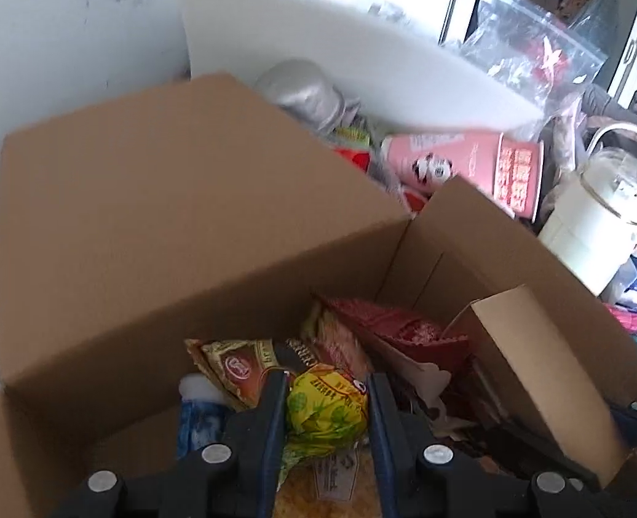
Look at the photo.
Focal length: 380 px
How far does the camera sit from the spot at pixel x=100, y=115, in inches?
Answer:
Roughly 10.1 in.
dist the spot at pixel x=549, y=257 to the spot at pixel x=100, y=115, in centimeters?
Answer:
Roughly 33.0 cm.
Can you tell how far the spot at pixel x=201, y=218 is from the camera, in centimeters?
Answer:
Roughly 18.5 cm.
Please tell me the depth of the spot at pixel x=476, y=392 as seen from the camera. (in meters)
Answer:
Roughly 0.148 m.
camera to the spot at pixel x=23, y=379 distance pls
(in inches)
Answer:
Roughly 4.3 in.
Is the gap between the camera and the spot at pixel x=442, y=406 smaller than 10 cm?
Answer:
No.
